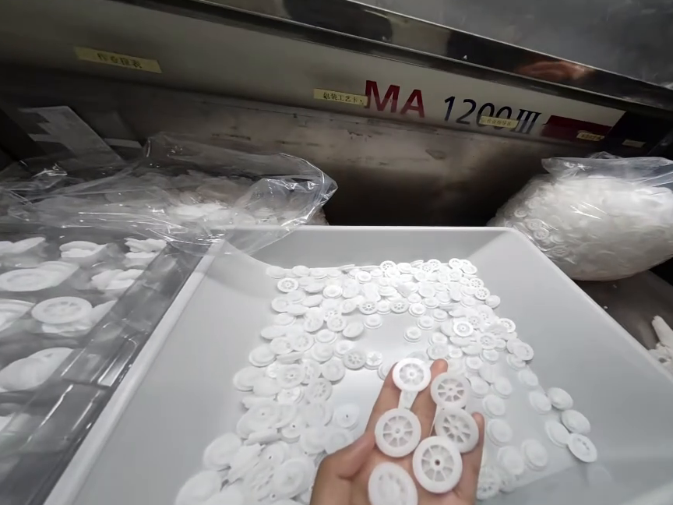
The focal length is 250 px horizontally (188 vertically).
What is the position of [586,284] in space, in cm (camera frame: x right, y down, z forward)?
(49.0, 9.0, 38.1)

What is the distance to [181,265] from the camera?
1.141 feet

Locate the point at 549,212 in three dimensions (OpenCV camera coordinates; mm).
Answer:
(342, -87, 328)

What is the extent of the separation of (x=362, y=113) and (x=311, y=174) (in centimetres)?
19.2

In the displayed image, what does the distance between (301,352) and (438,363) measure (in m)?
0.187

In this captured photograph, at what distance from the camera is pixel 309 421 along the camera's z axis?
0.263m

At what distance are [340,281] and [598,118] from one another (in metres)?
0.652

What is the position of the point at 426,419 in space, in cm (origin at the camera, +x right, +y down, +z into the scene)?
(5.7, 14.4, 15.6)

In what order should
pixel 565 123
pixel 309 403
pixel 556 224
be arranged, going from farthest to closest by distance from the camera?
pixel 565 123 > pixel 556 224 > pixel 309 403

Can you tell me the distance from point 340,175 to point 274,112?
14.8cm

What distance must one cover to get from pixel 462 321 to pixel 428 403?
0.209 meters

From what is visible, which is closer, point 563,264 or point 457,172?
point 563,264

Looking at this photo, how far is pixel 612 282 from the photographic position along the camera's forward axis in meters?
0.380

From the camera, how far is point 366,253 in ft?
1.393

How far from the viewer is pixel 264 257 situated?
0.424 m

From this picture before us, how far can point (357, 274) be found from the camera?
423mm

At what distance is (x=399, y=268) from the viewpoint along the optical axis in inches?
16.74

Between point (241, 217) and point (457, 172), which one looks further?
point (457, 172)

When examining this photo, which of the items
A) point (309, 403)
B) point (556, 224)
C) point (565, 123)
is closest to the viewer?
point (309, 403)

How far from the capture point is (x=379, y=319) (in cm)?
35.4

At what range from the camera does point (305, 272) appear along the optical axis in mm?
428

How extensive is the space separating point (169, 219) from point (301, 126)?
250 millimetres
